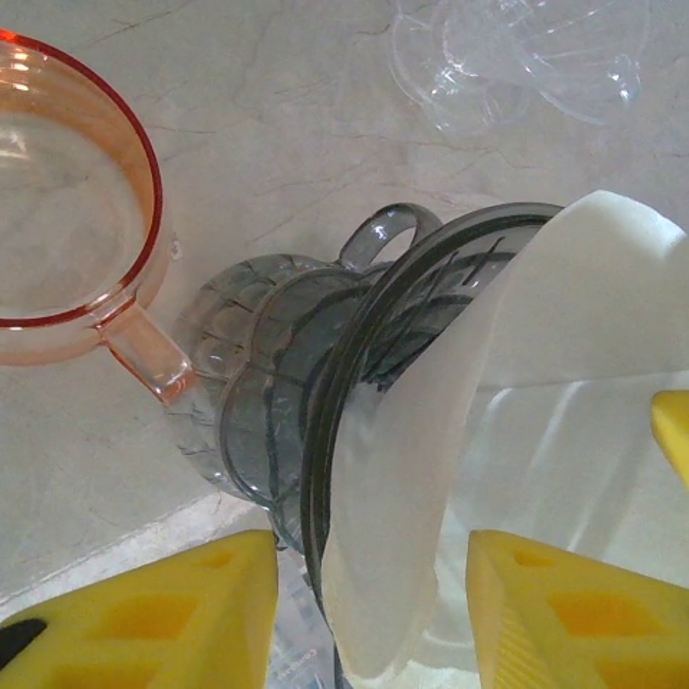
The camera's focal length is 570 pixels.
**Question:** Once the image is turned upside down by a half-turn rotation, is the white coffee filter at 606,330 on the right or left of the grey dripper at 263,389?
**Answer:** left

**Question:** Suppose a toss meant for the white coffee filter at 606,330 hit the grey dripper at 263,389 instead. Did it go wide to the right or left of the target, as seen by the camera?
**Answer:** left

